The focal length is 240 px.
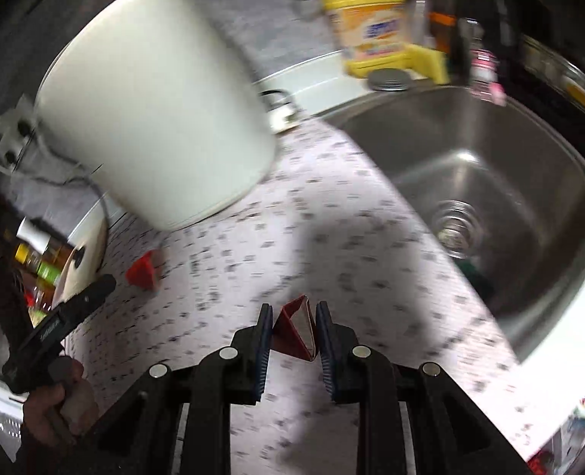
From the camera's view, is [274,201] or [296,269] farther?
[274,201]

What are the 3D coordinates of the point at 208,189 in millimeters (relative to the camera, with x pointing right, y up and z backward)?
(-85, 50, -224)

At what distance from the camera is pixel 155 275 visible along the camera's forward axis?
239 mm

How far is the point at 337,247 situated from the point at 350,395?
0.131 meters

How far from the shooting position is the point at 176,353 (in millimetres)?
188

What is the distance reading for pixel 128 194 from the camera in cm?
20.5

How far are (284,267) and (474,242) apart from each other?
1.087ft

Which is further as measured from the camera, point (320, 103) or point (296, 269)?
point (320, 103)

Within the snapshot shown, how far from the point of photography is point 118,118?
135mm

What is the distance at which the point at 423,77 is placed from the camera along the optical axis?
0.936ft

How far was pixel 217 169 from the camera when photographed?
0.696 feet

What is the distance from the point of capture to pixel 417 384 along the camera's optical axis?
0.059 metres

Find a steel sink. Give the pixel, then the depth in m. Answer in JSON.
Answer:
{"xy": [479, 185], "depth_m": 0.323}

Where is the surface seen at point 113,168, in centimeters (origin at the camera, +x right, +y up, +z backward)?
(-17.3, 7.0, -17.2)

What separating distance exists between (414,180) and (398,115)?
123mm

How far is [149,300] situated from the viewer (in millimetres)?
238

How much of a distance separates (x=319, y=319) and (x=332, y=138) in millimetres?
195

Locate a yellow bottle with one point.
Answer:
[373,25]

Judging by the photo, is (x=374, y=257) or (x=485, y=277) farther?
(x=485, y=277)
